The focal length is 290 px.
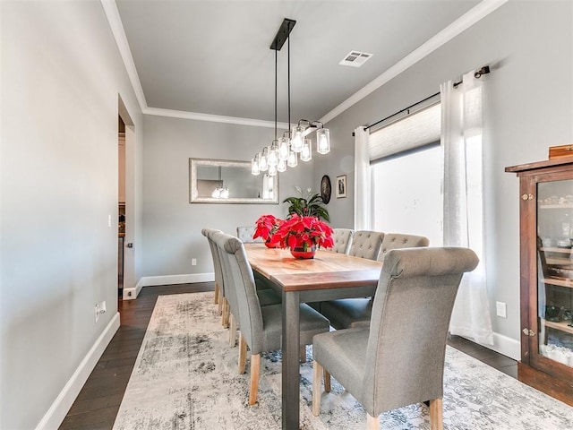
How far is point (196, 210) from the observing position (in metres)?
4.85

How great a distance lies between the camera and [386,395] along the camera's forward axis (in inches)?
45.1

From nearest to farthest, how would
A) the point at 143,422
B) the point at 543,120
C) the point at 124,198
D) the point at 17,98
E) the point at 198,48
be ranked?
1. the point at 17,98
2. the point at 143,422
3. the point at 543,120
4. the point at 198,48
5. the point at 124,198

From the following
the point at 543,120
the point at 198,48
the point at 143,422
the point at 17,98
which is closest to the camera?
the point at 17,98

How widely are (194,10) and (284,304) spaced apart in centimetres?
243

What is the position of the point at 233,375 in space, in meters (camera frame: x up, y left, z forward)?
(-1.07, 0.35, 1.93)

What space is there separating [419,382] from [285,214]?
426cm

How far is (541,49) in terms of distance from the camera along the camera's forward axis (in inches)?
79.4

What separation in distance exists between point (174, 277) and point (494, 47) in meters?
4.81

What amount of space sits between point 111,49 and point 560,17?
3405 mm

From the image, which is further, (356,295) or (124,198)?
(124,198)

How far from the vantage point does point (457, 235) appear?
249 cm

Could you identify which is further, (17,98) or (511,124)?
(511,124)

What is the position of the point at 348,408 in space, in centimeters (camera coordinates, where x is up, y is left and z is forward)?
(-106, -34, 159)

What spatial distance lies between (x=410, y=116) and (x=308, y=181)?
2.59 m

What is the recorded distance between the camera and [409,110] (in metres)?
3.18

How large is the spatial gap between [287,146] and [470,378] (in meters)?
2.21

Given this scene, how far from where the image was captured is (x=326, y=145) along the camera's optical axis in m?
2.48

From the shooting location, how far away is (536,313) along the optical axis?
70.1 inches

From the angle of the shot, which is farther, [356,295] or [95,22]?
[95,22]

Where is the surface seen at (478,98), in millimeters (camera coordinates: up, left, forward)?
(958, -1587, 2404)

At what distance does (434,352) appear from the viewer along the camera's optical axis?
122 centimetres

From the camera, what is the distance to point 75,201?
1.79 m
